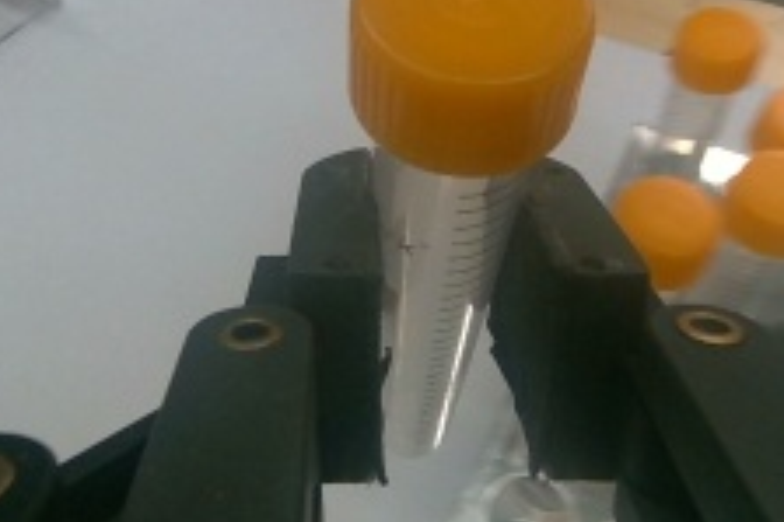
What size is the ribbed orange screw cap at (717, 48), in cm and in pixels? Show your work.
Actual size ≈ 2.1 cm
Opposite edges: (717, 8), (717, 92)
Apparent size = 92 − 8 = 84 px
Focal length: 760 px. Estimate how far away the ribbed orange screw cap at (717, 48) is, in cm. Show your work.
Depth = focal length × actual size / apparent size = 760 × 2.1 / 84 = 19.0 cm
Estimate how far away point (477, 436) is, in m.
0.252
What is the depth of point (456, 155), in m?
0.062
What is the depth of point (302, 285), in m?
0.076
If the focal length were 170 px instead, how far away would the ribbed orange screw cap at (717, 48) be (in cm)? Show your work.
Depth = focal length × actual size / apparent size = 170 × 2.1 / 84 = 4.2 cm
